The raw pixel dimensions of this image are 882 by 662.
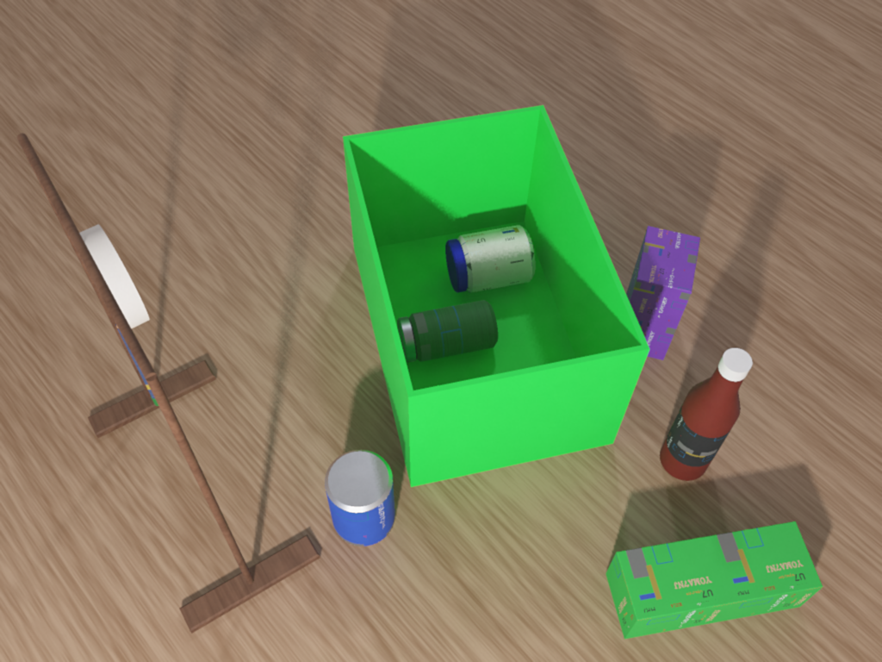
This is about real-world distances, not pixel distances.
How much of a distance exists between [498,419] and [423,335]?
19.0 centimetres

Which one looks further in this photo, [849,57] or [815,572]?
[849,57]

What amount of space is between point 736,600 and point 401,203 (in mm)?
651

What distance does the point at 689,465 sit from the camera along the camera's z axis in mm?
1070

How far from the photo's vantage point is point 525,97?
4.861ft

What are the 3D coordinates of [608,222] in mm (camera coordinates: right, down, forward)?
(248, -160, 1335)

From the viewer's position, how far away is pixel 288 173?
1379 millimetres

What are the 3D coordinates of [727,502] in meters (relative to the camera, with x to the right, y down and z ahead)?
(0.347, 0.207, 1.091)

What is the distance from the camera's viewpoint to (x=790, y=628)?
3.306 feet

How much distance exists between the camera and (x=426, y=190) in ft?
4.015

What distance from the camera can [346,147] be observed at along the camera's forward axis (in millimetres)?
1106

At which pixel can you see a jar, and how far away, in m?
[490,259], 1.198 m

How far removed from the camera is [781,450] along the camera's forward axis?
113.1cm

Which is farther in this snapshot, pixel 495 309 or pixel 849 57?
pixel 849 57

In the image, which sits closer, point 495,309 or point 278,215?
point 495,309

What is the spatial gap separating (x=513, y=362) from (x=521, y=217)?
245 millimetres

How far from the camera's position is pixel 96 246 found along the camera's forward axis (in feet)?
2.520

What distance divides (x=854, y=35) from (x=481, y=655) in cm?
125.9

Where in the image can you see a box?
[711, 579]
